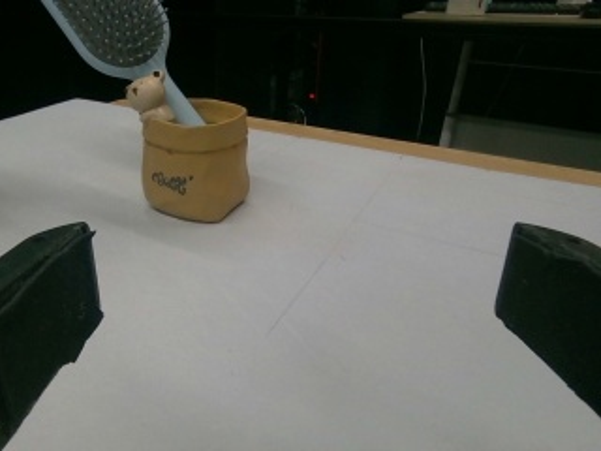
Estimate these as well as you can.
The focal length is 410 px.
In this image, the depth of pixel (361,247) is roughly 28.6 cm.
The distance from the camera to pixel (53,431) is 16.0 cm.
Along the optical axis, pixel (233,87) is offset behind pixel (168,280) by 127.8 cm.
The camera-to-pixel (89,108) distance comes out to 57.4 cm.
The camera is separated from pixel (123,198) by 33.8 cm.
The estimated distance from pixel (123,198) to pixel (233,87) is 129.2 cm.
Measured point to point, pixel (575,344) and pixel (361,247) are 21.0 cm apart.
